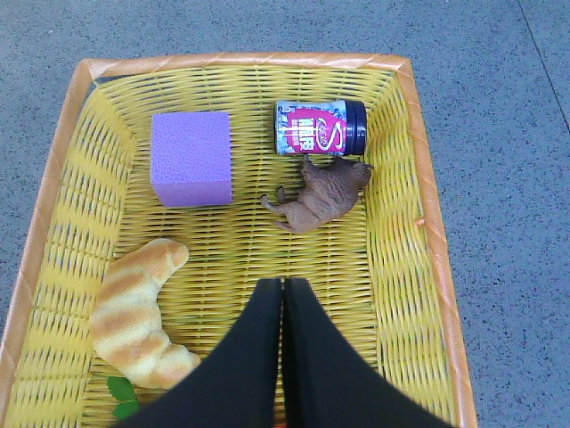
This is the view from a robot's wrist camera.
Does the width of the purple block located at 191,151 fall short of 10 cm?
yes
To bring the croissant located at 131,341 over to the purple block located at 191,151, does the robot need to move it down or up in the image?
up
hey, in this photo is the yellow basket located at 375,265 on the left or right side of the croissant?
right
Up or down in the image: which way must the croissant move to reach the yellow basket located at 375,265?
up
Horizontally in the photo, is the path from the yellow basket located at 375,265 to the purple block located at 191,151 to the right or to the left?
left
